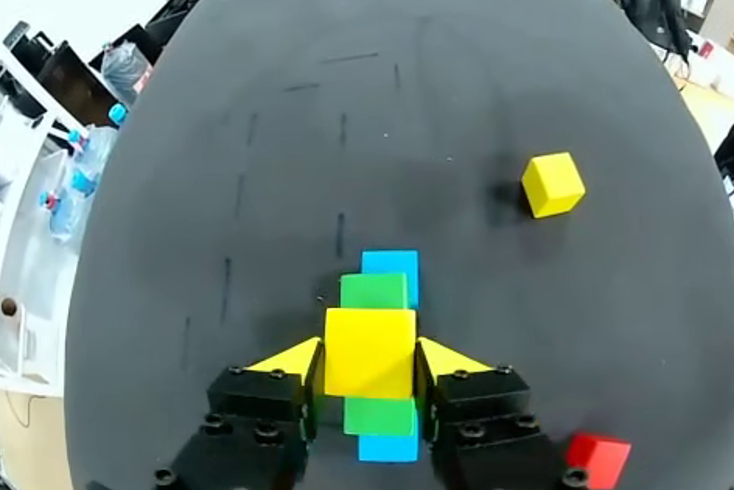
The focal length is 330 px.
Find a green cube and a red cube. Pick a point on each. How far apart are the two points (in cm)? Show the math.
Green cube: pixel (361, 290), depth ≈ 14.1 cm
Red cube: pixel (596, 453), depth ≈ 11.1 cm
Gap in the image plane ≈ 16.2 cm
Depth gap = 14.1 - 11.1 = 3.0 cm
Distance = √(gap in the image plane² + depth gap²) = √(16.2² + 3.0²) = 16.5 cm
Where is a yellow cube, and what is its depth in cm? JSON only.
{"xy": [369, 343], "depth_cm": 11.3}
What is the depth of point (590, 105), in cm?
23.4
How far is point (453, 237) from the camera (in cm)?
20.6
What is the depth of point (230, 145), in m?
0.268
